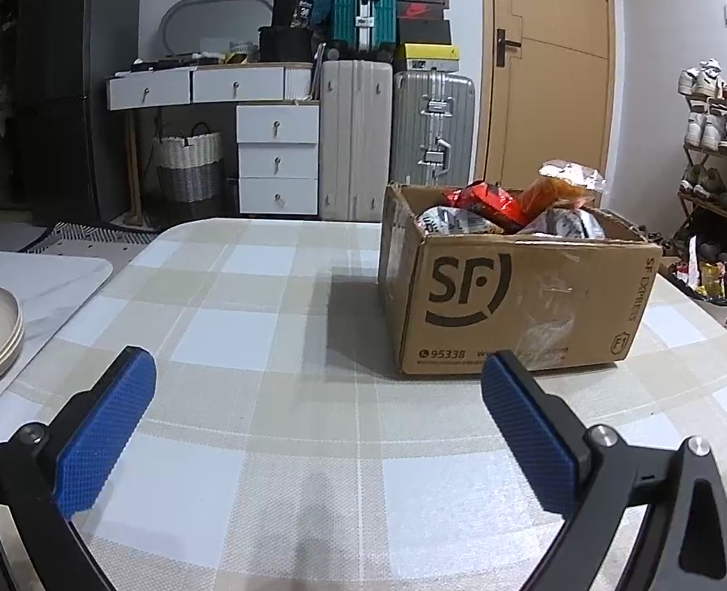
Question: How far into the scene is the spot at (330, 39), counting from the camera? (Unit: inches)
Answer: Looks like 54.3 inches.

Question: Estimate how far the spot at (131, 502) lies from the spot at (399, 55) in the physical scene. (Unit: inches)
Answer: Approximately 68.5 inches.

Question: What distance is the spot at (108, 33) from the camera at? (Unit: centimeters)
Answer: Somewhere near 125.2 centimeters.

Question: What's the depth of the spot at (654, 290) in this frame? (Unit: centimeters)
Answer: About 38.9 centimeters from the camera.

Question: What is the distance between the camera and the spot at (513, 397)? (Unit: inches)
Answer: About 3.8 inches.

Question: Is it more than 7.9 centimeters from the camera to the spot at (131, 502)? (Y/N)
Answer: Y

